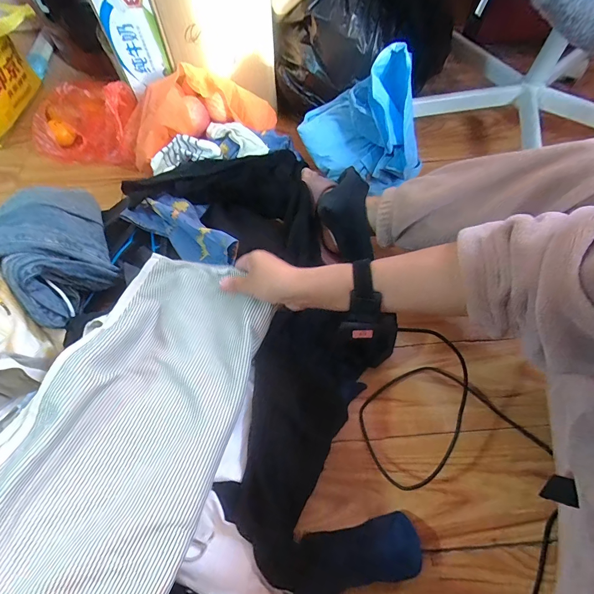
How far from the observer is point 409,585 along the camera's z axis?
18.01 inches

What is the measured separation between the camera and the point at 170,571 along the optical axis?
299 millimetres

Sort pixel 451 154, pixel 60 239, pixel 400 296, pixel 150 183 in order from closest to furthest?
pixel 400 296
pixel 60 239
pixel 150 183
pixel 451 154

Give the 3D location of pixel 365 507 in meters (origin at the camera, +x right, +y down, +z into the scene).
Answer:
(0.101, 0.308, 0.500)

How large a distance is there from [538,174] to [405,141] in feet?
1.034

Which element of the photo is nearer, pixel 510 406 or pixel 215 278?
pixel 215 278

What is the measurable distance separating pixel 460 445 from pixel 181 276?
1.633 ft

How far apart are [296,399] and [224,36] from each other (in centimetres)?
100.0

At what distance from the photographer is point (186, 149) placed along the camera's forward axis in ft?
2.225

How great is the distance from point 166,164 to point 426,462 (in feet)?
2.311

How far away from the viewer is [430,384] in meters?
0.578

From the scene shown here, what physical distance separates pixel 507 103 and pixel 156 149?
799 millimetres

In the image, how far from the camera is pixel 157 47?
760 millimetres

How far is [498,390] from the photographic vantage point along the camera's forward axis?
576mm

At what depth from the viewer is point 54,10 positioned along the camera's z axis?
0.936 metres

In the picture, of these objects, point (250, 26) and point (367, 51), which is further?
point (250, 26)

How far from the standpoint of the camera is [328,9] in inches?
26.25

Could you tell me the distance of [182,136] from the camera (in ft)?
2.203

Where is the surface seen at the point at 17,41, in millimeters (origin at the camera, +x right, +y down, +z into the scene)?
(-861, -786, 1054)

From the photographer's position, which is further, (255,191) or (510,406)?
(255,191)

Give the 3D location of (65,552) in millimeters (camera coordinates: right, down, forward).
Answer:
(-201, 222, 297)

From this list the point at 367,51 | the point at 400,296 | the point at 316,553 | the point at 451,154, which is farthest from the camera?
the point at 451,154

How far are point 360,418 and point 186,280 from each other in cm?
35.0
